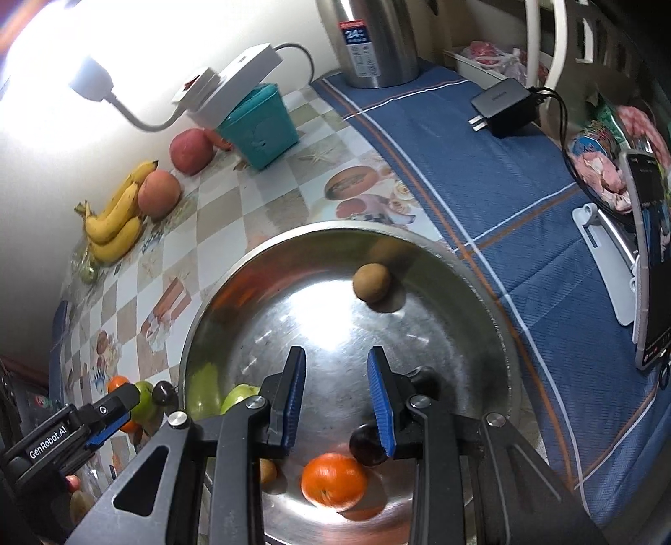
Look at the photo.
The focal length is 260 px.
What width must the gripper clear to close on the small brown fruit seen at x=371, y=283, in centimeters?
2.7 cm
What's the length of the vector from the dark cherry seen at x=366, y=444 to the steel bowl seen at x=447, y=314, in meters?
0.095 m
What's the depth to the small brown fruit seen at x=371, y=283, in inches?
6.5 in
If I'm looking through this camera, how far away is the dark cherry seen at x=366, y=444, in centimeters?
12.9 cm
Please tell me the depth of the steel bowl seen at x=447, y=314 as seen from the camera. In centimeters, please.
15.4 cm
